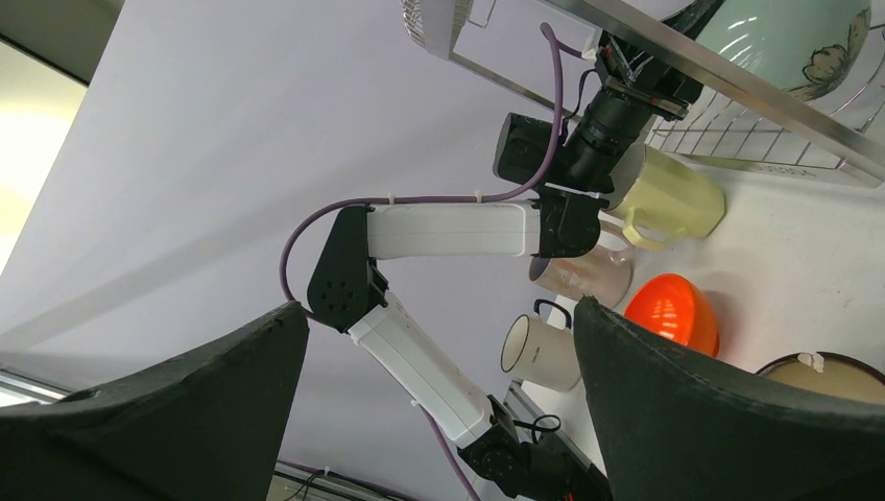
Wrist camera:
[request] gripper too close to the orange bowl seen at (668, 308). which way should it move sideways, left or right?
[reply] left
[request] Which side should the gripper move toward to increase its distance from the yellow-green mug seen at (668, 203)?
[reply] left
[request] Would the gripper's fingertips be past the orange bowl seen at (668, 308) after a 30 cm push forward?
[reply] yes
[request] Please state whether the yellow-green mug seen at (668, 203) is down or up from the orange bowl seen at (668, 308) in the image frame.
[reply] up
